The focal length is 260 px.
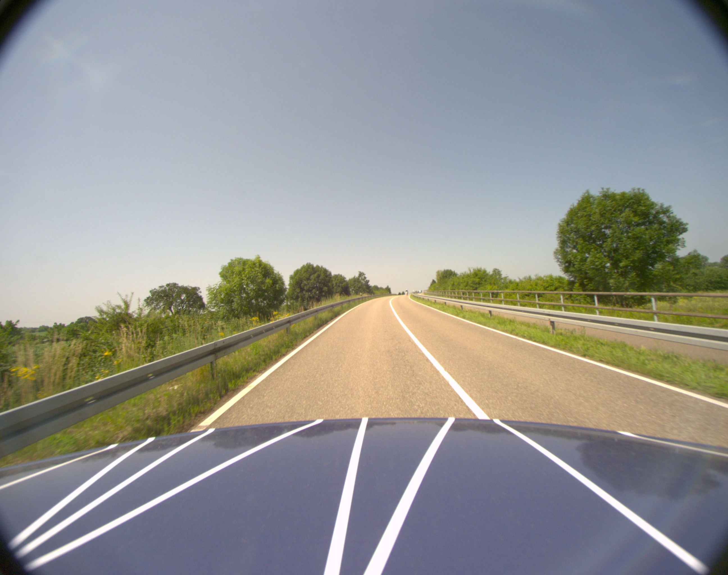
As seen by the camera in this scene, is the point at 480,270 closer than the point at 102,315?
No

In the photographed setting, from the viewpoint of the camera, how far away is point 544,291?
16898 mm

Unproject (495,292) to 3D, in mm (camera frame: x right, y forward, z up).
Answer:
(10807, 21193, -219)

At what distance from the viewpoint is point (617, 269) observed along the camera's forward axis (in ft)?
38.9

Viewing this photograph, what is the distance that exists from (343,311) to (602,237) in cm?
1463

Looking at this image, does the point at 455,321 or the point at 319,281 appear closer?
the point at 455,321

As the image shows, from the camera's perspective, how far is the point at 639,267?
1139 cm

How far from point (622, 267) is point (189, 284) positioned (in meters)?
91.7

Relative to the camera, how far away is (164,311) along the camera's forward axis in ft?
32.7

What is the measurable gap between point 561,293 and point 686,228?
5973mm

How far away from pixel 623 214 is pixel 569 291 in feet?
14.3

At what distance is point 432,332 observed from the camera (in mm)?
10485

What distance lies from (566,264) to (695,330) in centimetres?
645

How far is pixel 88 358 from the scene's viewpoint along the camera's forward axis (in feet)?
19.3

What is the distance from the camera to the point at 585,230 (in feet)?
40.5

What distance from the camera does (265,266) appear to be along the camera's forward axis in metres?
15.7

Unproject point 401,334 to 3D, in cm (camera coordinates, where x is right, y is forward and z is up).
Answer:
(143, 1011, -176)

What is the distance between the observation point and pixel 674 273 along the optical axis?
37.0ft

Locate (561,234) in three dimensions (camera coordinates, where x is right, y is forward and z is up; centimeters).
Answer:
(1047, 1365, 296)

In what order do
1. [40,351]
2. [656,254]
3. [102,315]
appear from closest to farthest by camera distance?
[40,351], [102,315], [656,254]

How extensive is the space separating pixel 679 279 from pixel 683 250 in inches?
53.6

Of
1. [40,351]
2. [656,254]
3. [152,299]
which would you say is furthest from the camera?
[152,299]

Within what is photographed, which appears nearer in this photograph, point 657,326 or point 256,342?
point 256,342
